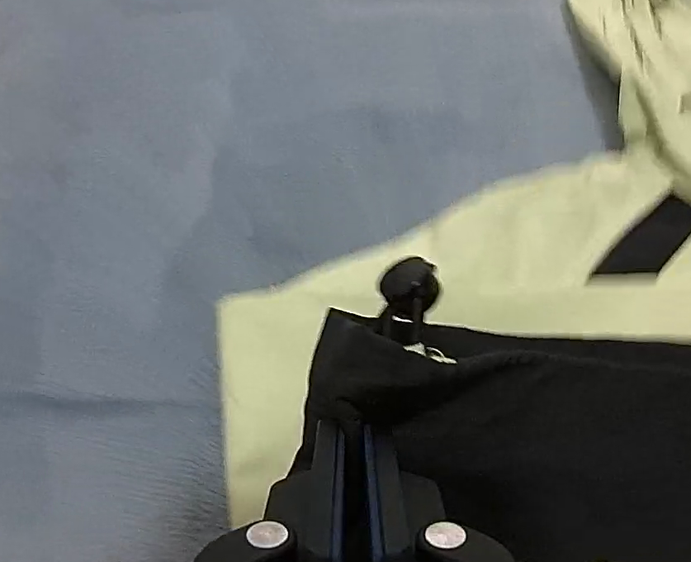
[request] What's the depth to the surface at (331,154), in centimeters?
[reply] 22.8
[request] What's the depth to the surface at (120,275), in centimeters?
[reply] 19.8
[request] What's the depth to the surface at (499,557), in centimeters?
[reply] 6.9
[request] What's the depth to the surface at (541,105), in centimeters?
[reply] 23.8
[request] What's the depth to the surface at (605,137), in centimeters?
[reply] 21.9
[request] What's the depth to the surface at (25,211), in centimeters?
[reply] 23.1
